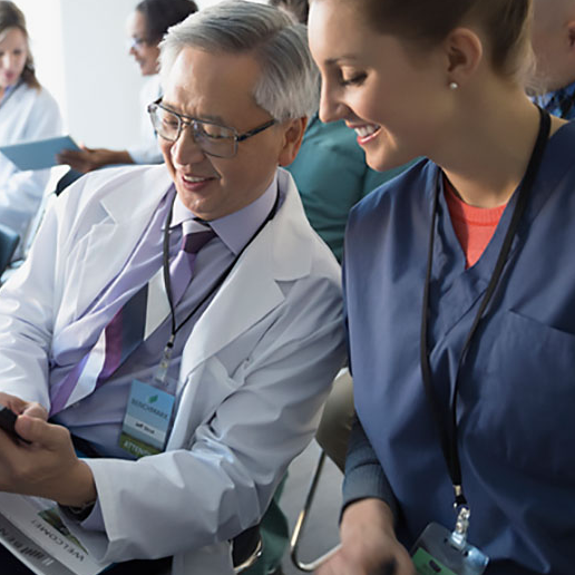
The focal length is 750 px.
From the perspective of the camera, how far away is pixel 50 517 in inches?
47.1

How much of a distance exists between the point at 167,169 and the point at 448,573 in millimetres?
954

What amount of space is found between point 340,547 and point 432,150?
1.85ft

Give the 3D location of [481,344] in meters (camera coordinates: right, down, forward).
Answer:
(0.26, 0.08, 1.00)

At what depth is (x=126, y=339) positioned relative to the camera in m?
1.40

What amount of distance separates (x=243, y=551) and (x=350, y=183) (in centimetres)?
124

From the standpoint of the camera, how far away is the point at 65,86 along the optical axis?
587cm

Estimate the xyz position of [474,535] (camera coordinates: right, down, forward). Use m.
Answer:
(0.26, 0.34, 1.03)

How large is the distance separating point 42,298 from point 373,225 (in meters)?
0.77

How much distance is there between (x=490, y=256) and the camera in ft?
3.36

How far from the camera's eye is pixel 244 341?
1359 mm

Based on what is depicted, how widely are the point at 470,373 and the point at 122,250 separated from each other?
0.80 meters

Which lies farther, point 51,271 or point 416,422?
point 51,271

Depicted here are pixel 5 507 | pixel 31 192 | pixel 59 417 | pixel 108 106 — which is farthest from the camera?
pixel 108 106

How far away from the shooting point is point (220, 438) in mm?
1281

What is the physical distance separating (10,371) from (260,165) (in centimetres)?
59

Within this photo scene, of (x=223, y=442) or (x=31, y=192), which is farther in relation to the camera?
(x=31, y=192)

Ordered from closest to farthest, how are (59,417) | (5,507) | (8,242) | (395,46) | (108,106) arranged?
(395,46), (5,507), (59,417), (8,242), (108,106)

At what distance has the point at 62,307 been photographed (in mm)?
1530

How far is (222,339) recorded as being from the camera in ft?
4.38

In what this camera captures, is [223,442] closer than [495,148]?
No

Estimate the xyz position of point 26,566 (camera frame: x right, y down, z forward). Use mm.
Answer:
(-393, 420, 1157)

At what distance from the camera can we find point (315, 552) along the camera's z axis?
2189mm
